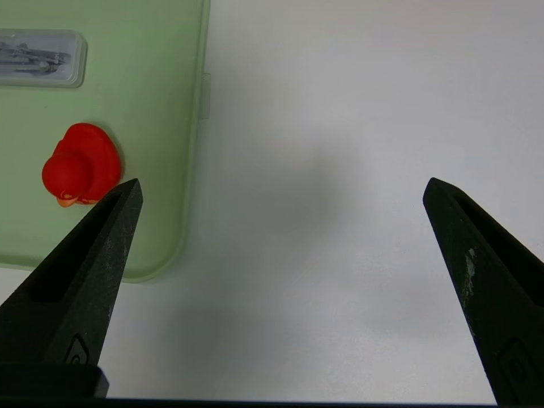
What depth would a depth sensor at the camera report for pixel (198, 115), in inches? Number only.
9.3
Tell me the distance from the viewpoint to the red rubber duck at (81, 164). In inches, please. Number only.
8.2
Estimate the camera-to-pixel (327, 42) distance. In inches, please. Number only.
9.3
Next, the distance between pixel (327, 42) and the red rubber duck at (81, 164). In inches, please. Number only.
6.7
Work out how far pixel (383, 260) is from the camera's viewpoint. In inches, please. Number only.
8.8
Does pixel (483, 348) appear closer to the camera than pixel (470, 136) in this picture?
yes
